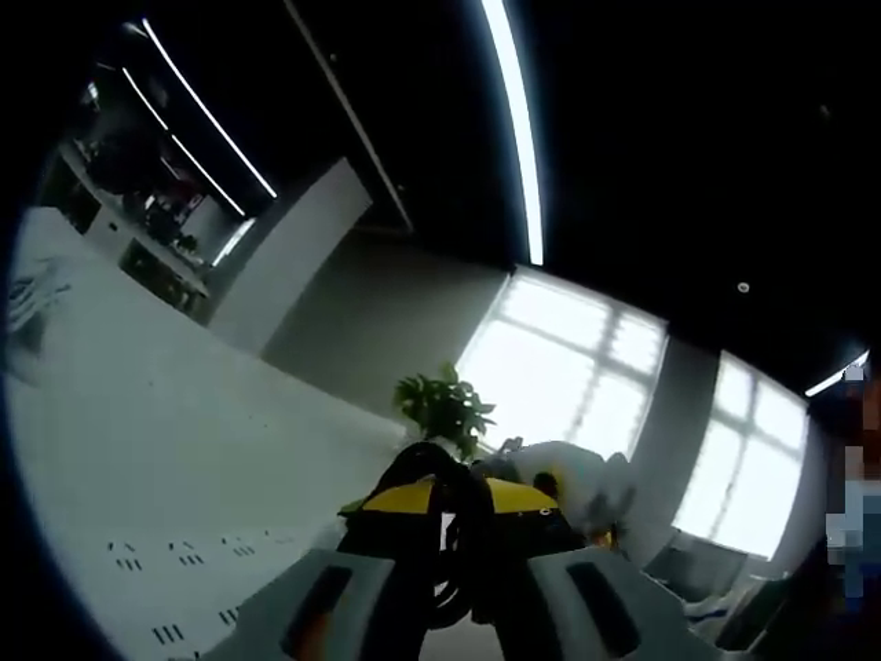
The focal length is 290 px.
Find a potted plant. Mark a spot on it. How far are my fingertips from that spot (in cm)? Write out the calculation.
Where the fingertips would meet: at (448, 459), depth ≈ 12.4 cm
Potted plant: at (445, 406), depth ≈ 95.8 cm
Ahead = object depth − fingertip depth = 95.8 − 12.4 = 83.4 cm
Right of the fingertips ≈ -2.7 cm
Down from the fingertips ≈ 14.8 cm
Straight-line distance = √(ahead² + right² + down²) = √(83.4² + (-2.7)² + 14.8²) = 84.7 cm
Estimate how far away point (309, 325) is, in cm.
299.9
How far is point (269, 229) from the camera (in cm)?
200.5
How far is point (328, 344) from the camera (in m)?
2.857
